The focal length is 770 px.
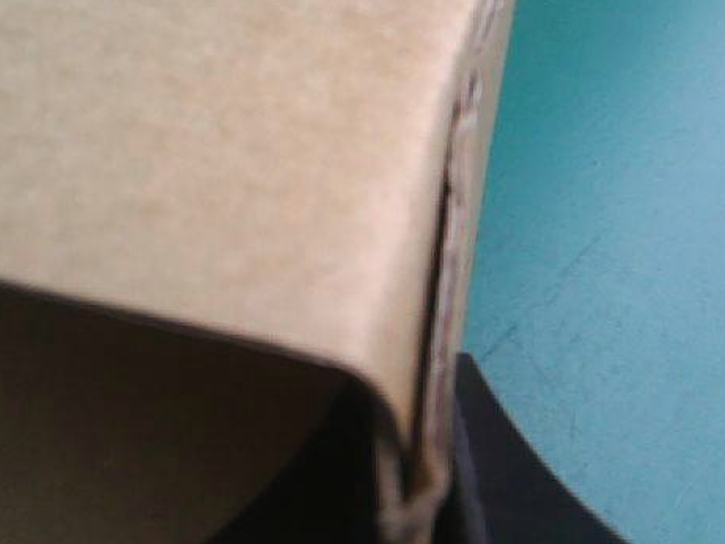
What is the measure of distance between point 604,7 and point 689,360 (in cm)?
19.3

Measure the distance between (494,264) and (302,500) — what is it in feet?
0.71

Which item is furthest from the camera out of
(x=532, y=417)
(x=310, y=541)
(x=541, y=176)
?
(x=541, y=176)

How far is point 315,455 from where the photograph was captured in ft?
0.30

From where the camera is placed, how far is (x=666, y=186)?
0.31m

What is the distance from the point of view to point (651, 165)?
317mm

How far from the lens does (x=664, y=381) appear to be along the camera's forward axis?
0.26 meters

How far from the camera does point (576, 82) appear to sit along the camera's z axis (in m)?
0.34

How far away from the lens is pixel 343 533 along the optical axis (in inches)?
2.94

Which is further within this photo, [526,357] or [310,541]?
[526,357]

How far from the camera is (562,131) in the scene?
0.33 m

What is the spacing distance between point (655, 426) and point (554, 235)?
0.08 meters

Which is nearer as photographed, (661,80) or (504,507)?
(504,507)

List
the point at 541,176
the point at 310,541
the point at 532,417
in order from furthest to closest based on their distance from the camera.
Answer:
the point at 541,176 > the point at 532,417 > the point at 310,541

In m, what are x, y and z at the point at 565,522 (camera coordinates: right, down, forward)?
(0.020, 0.024, 0.077)

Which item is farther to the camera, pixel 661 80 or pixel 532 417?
pixel 661 80

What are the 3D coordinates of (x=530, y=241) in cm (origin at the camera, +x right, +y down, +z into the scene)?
(6.5, -1.2, 29.5)

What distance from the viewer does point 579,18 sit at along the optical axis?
0.37 m

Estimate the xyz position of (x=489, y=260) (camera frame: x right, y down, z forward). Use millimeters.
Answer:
(48, -4, 291)

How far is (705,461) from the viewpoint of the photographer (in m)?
0.25

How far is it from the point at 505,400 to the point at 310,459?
7.04 inches

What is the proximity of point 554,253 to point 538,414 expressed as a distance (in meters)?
0.07

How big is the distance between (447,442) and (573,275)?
8.09 inches
